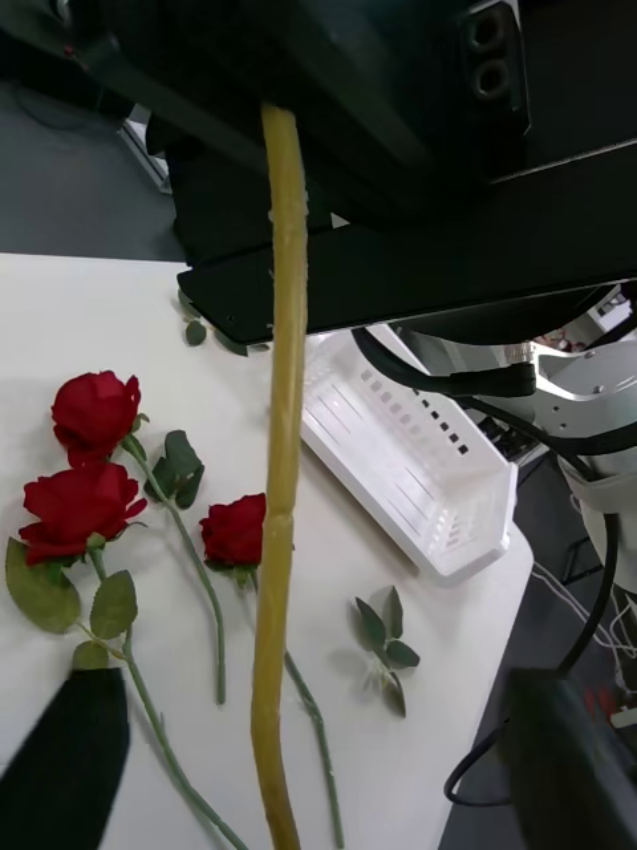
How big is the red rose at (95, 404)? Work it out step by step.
Physical size ≈ 7.2 cm
Endpoints: (91, 374), (104, 457)
Size in pixels = √((104 - 91)² + (457 - 374)²) = 84 px
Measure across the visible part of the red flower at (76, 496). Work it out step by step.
Physical size ≈ 5.2 cm
Endpoints: (70, 469), (87, 537)
Size in pixels = √((87 - 70)² + (537 - 469)²) = 70 px
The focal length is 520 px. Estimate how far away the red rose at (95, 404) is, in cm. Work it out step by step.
Distance from the camera = focal length × physical size / size in pixels = 520 × 7.2 / 84 = 44.6 cm
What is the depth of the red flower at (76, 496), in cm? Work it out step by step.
Distance from the camera = focal length × physical size / size in pixels = 520 × 5.2 / 70 = 38.6 cm
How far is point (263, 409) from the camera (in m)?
0.692
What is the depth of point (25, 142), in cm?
203.8
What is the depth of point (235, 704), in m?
0.427
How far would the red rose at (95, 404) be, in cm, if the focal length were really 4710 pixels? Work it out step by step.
Distance from the camera = focal length × physical size / size in pixels = 4710 × 7.2 / 84 = 403.7 cm
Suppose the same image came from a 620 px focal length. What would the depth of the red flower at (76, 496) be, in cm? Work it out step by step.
Distance from the camera = focal length × physical size / size in pixels = 620 × 5.2 / 70 = 46.1 cm
